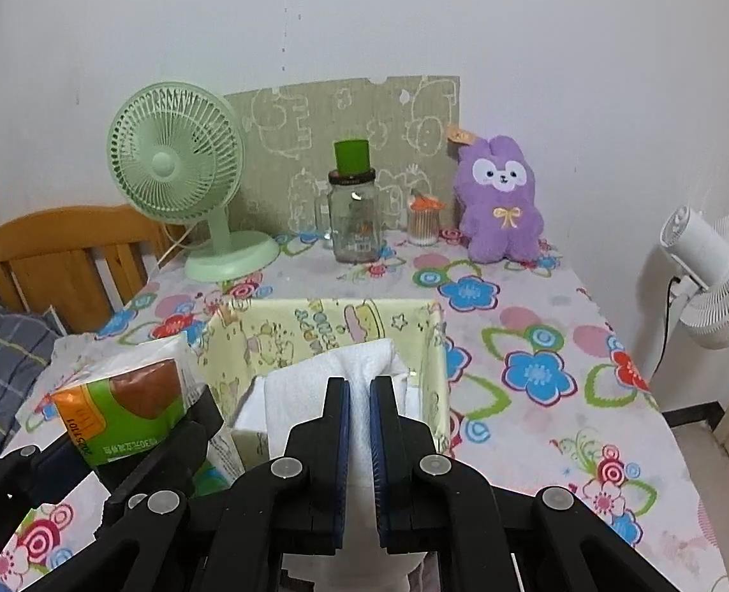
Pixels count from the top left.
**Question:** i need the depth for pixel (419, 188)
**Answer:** The depth is 69 cm.

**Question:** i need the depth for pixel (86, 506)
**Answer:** The depth is 25 cm.

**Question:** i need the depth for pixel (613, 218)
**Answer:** The depth is 68 cm.

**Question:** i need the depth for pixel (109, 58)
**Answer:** The depth is 57 cm.

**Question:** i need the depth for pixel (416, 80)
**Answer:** The depth is 59 cm.

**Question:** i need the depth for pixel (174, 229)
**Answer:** The depth is 74 cm.

